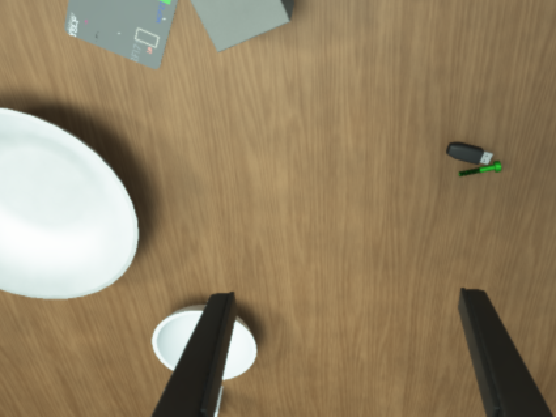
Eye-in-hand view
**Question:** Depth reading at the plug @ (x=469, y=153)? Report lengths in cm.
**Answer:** About 32.8 cm

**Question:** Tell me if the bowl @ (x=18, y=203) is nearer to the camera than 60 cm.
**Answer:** Yes

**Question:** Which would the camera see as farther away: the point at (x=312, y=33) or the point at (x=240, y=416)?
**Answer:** The point at (x=240, y=416)

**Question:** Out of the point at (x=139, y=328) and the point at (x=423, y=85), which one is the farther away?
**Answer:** The point at (x=139, y=328)

